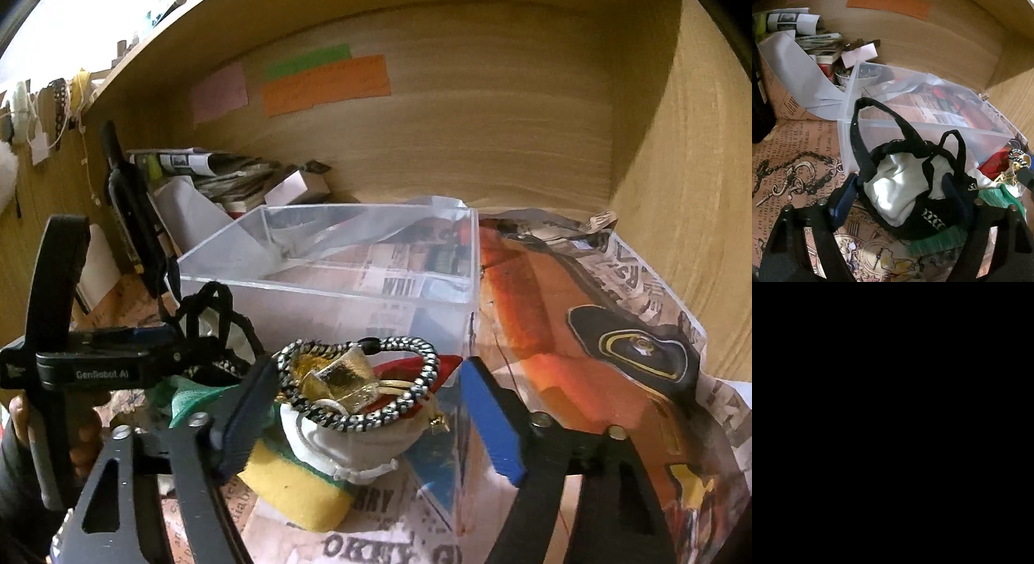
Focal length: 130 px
1. How much farther from the viewer is point (x=905, y=77) than point (x=821, y=117) (centimetres)?
Around 4.0 cm, I think.
2. Estimate the distance that separates point (x=921, y=173) and the small black fabric bag at pixel (x=911, y=195). I need it in centimetres.
Roughly 1.9 cm.
3. Would you say the small black fabric bag at pixel (x=911, y=195) lies more than 4.9 cm from where the camera is?
Yes.
4. Guess how far point (x=921, y=173) is from the lens. I need it in centimetres.
Point (x=921, y=173) sits about 10.0 cm away.
